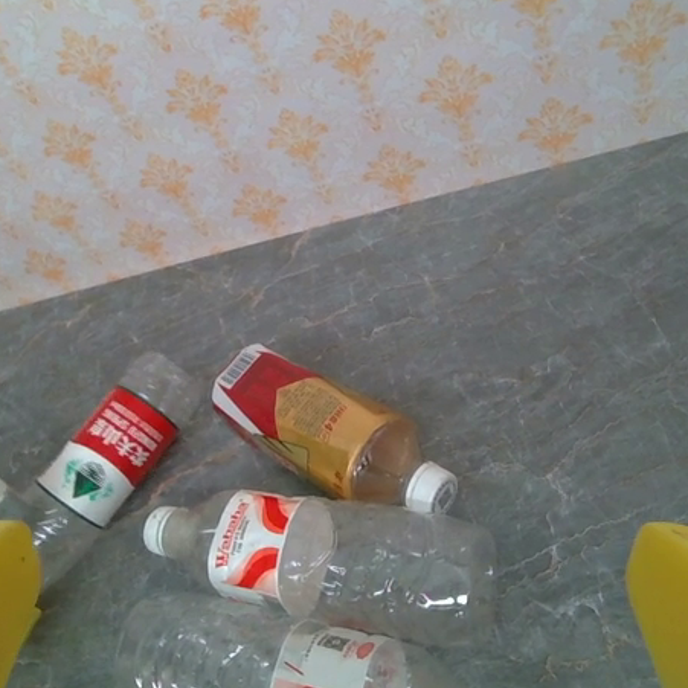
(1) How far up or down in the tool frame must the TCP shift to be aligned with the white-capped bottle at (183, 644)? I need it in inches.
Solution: You'd move 8.8 in down.
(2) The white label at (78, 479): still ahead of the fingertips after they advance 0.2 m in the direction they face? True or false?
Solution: True
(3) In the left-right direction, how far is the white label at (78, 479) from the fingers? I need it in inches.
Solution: Around 7.1 in left.
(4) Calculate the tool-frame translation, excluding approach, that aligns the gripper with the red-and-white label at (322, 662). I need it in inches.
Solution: The gripper should go 0.2 in left and 7.7 in down.
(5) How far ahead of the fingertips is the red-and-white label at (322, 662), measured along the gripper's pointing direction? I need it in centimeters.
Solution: Close to 11.5 cm.
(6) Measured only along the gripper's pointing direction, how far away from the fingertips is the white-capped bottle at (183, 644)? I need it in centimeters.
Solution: The white-capped bottle at (183, 644) is 14.4 cm ahead.
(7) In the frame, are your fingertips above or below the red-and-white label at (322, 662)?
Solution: The fingertips appear above the red-and-white label at (322, 662) in the frame.
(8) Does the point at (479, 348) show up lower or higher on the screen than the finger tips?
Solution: The point at (479, 348) is higher in the 2D image.
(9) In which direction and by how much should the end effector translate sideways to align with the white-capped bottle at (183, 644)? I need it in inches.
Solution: Close to 3.2 in left.
